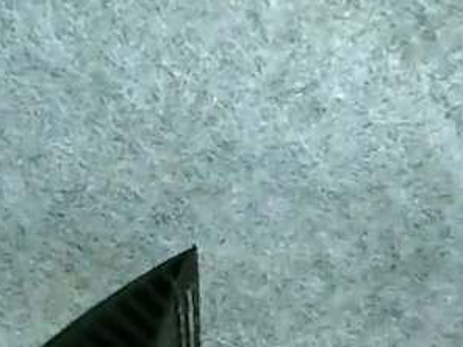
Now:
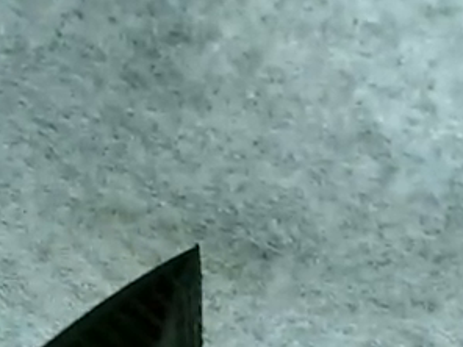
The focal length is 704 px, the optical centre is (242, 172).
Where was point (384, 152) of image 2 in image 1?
[328, 273]
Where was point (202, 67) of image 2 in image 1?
[210, 210]
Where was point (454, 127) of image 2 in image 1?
[376, 258]
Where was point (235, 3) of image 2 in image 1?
[243, 171]
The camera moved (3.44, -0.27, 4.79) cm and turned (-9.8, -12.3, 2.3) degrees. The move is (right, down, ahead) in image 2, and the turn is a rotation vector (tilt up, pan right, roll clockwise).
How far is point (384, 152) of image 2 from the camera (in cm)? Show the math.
Same point in image 1: (328, 273)
Lens distortion: small
With the camera's turn undone = (328, 273) rotated by (9.8, 12.3, -2.3) degrees = (488, 147)
Parallax in x = 488 - 384 = 104 px
Pixels from centre = 488 - 242 = 246 px
Depth = (focal length · move right - pixels from centre · move ahead) / parallax = (704 · 3.44 - 246 · 4.79) / 104 = (2421.76 - 1178.34) / 104 = 1243.42 / 104 = 12.0 cm
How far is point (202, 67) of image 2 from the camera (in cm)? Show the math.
Same point in image 1: (210, 210)
Lens distortion: small
With the camera's turn undone = (210, 210) rotated by (9.8, 12.3, -2.3) degrees = (362, 87)
Parallax in x = 362 - 202 = 160 px
Pixels from centre = 362 - 242 = 120 px
Depth = (focal length · move right - pixels from centre · move ahead) / parallax = (704 · 3.44 - 120 · 4.79) / 160 = (2421.76 - 574.8) / 160 = 1846.96 / 160 = 11.5 cm
